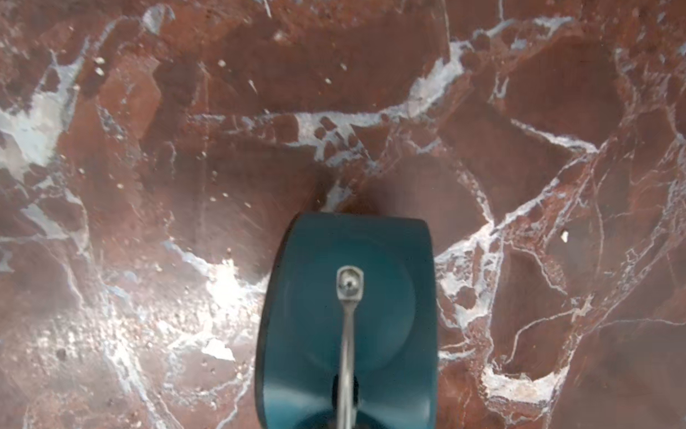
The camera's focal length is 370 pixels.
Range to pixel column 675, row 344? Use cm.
Roughly 26.0 centimeters.
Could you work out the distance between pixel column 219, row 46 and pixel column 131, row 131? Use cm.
About 4.9 centimeters apart.
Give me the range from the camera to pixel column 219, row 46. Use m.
0.154 meters, roughly.
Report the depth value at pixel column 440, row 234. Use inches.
I'd estimate 7.8 inches.
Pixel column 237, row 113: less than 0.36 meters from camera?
Yes
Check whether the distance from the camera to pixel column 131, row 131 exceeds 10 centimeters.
Yes
